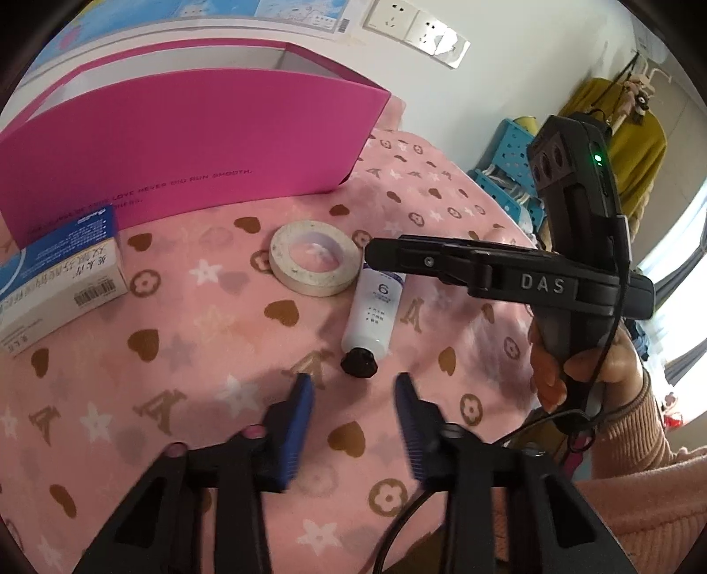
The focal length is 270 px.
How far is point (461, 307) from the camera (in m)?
0.199
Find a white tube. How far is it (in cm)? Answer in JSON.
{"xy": [373, 309], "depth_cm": 14.5}
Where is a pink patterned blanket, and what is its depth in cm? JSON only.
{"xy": [176, 353], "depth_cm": 11.3}
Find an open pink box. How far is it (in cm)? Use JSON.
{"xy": [185, 137], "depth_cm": 11.2}
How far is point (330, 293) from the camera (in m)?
0.162
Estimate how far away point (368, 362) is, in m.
0.130
